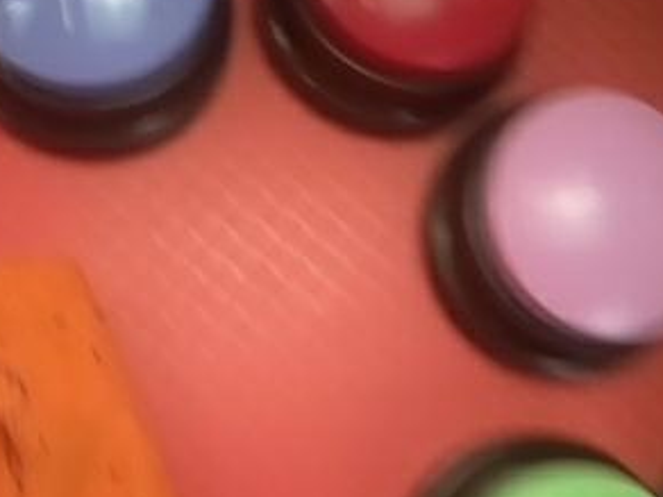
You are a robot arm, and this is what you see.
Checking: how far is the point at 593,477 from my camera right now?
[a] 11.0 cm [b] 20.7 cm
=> b
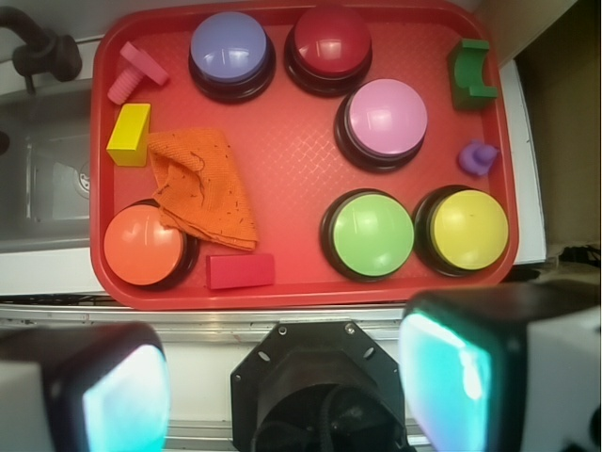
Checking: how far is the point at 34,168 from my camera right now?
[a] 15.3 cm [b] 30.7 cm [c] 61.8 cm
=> b
